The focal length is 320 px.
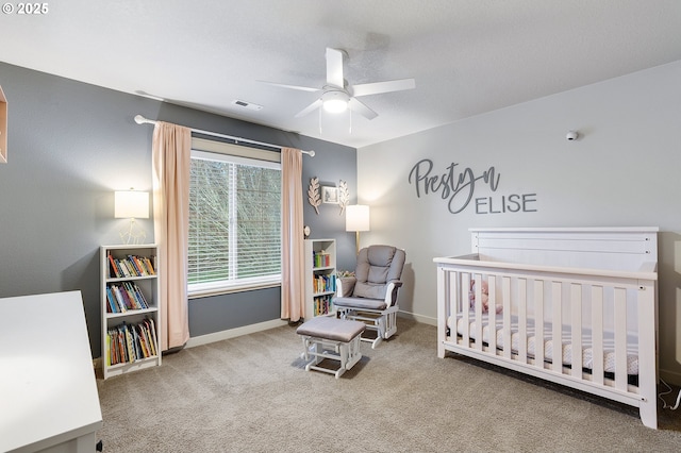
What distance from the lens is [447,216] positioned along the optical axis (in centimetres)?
396

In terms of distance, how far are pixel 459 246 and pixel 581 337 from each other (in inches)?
66.3

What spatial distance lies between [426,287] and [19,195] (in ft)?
13.6

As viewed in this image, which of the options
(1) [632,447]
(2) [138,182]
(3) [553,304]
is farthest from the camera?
(2) [138,182]

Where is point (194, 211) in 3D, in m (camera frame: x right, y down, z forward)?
(-1.59, -0.17, 3.45)

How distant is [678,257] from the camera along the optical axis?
2.48m

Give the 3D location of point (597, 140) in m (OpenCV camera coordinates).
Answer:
(2.32, -0.77, 2.87)

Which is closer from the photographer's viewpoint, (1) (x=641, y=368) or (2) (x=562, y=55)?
(1) (x=641, y=368)

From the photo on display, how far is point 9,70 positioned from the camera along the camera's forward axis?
2.44 meters

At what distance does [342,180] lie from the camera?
483 cm

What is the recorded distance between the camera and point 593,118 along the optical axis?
9.45 feet

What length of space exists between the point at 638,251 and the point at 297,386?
2.96m

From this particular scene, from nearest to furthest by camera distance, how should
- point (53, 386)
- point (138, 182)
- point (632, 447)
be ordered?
point (53, 386) < point (632, 447) < point (138, 182)

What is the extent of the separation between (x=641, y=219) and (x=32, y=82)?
506 centimetres

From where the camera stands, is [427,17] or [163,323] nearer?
[427,17]

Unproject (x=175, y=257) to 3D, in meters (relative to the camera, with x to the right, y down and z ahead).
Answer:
(-1.63, 0.31, 3.13)

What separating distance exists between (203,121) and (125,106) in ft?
2.38

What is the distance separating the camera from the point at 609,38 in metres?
2.16

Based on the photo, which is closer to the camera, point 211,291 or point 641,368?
point 641,368

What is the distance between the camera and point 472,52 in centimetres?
233

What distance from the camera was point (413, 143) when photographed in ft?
14.1

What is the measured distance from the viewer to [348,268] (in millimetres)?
4910

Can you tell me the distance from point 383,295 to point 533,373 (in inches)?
65.5
